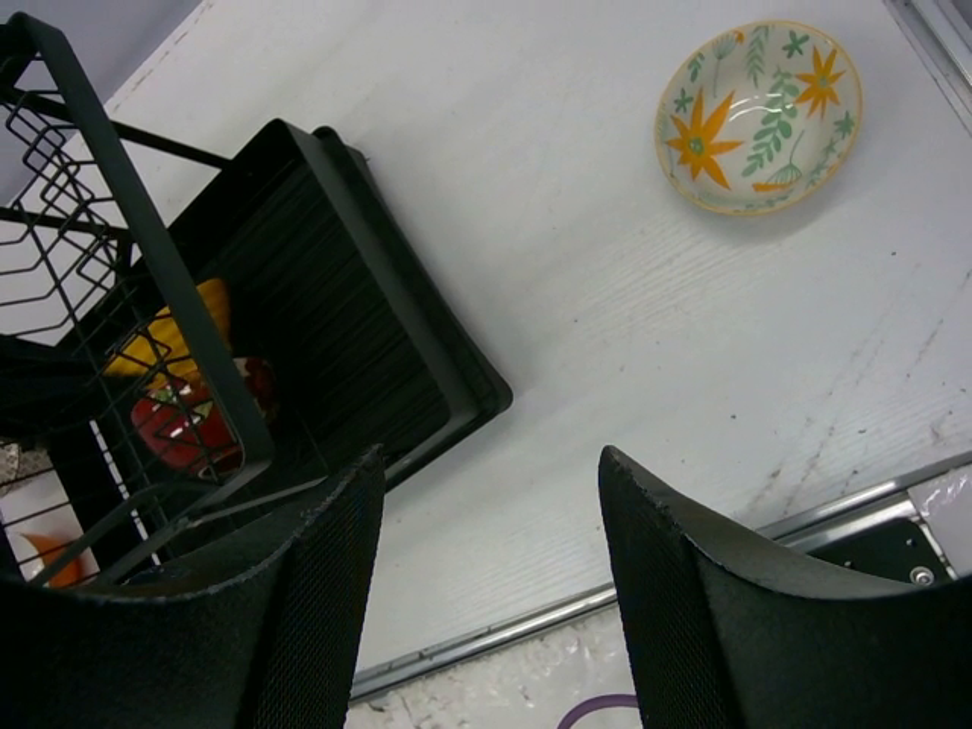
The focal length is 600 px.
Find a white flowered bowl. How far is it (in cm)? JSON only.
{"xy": [760, 114], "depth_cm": 41.0}
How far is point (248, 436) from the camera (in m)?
0.26
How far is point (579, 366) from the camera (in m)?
0.48
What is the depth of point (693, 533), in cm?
8.9
